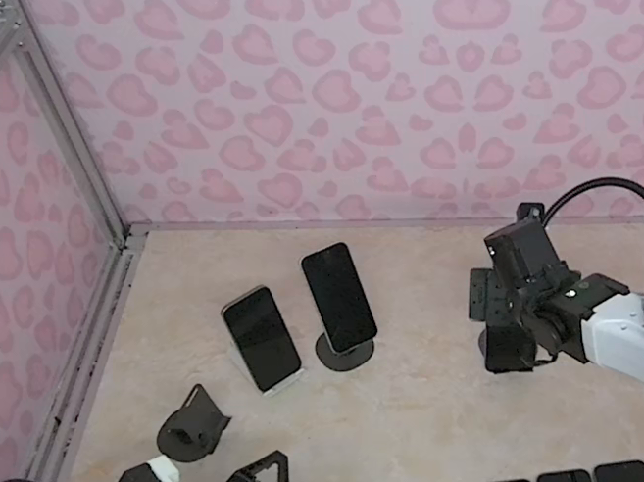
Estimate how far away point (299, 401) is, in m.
1.02
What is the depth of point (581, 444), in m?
0.97
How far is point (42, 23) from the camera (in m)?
0.97
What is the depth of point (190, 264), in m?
1.18
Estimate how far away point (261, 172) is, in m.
1.18
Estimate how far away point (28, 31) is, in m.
0.96
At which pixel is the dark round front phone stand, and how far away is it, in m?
(192, 433), 0.922 m
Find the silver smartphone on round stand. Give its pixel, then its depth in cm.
(340, 300), 98.7 cm
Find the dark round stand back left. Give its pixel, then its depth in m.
(345, 360), 1.049 m
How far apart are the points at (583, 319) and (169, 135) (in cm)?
74.4
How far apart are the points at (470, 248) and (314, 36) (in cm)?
41.1
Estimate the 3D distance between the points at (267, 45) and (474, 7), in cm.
29.0
